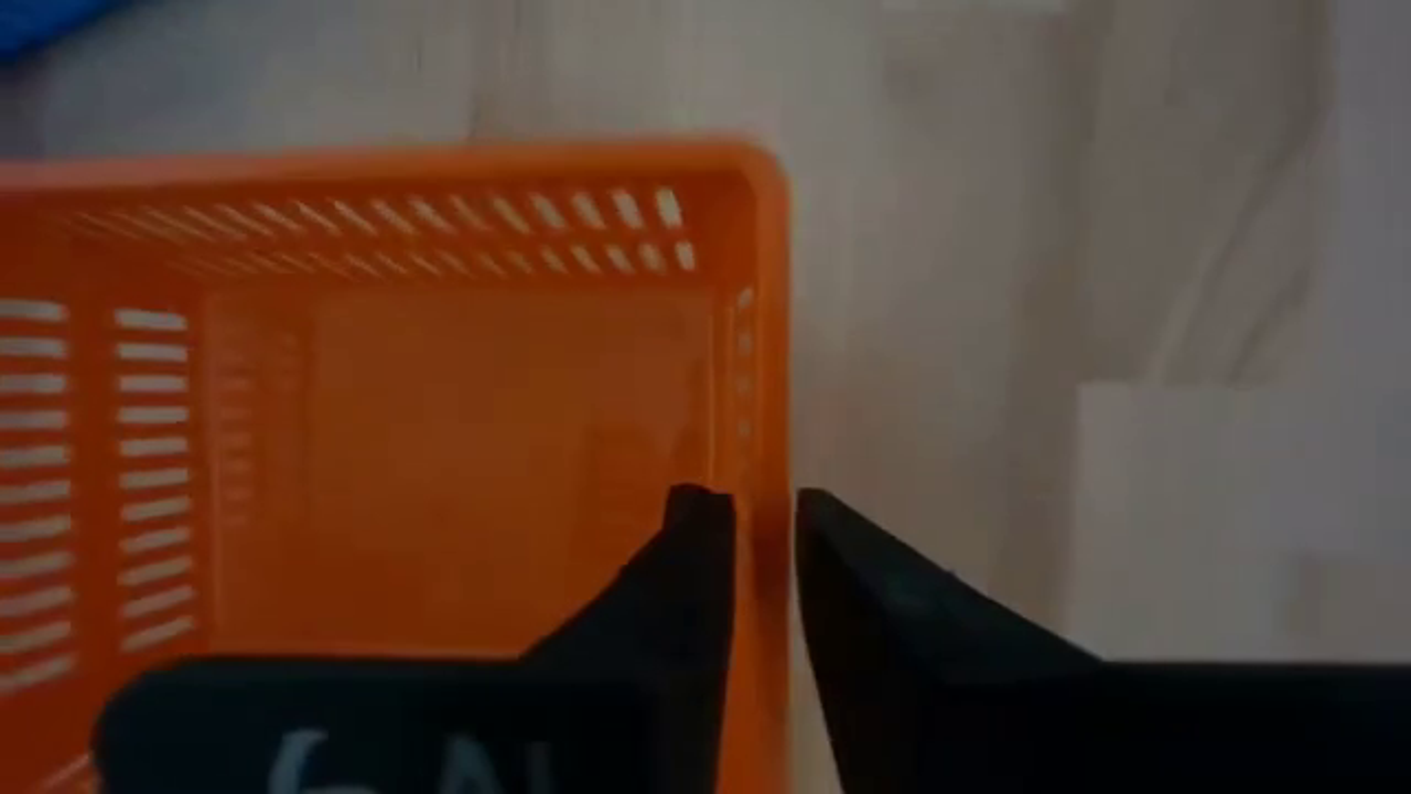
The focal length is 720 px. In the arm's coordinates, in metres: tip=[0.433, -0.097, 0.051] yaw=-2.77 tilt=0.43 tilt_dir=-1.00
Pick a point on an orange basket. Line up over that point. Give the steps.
Orange basket: pixel (380, 367)
Going straight down, the gripper lands at: (777, 527)
Error right in the picture ≈ -0.093 m
Error up in the picture ≈ 0.032 m
Picture right, in the arm's axes = (cos(yaw), sin(yaw)) = (cos(-2.77), sin(-2.77)) = (-0.932, -0.363)
Picture up, in the arm's axes = (-sin(yaw), cos(yaw)) = (0.363, -0.932)
Move = error right * picture right + error up * picture up = -0.093 * (-0.932, -0.363) + 0.032 * (0.363, -0.932) = (0.098, 0.004) m
Goal = tip + move = (0.433, -0.097) + (0.098, 0.004) = (0.531, -0.093) m
Distance to move = sqrt(0.098^2 + 0.004^2) = 0.098 m
Already lined up (within 0.02 m)? 0.098 >= 0.02, so no
